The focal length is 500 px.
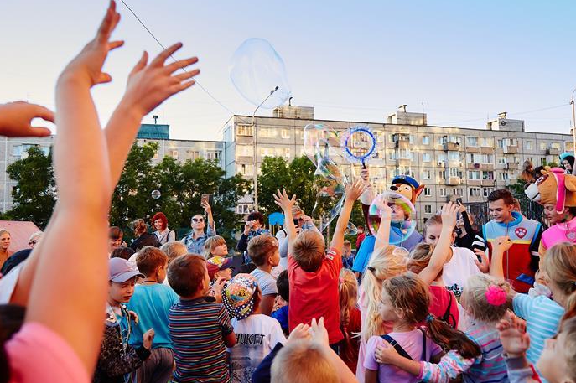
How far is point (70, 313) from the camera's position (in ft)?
3.00

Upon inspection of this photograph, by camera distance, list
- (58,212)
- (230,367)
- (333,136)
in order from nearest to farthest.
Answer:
(58,212) → (230,367) → (333,136)

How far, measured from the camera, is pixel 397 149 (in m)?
74.7

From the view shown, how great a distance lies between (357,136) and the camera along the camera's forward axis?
29.2 ft

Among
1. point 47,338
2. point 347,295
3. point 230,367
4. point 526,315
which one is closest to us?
point 47,338

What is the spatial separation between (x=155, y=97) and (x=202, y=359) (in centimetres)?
283

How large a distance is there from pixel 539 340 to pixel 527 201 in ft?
36.9

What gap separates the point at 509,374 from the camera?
2.67m

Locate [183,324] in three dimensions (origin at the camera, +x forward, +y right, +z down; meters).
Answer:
(3.83, -0.80, 1.02)

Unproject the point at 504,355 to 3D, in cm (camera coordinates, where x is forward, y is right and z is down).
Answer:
(284, 123, 93)

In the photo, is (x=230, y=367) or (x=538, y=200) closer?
(x=230, y=367)

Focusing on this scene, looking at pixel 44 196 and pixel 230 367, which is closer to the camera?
pixel 230 367

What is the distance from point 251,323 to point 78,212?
327cm

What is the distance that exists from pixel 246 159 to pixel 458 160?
33.8 meters

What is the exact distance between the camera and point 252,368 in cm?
403

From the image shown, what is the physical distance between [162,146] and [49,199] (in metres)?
32.2

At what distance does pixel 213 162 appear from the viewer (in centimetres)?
4998

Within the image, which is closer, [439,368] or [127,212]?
[439,368]

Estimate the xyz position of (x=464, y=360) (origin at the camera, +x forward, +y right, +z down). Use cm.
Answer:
(296, 105, 100)

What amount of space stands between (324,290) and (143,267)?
5.95ft

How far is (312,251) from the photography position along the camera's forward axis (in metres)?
4.23

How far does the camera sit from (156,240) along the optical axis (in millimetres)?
9062

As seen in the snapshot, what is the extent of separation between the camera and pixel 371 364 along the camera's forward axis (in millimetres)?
3124
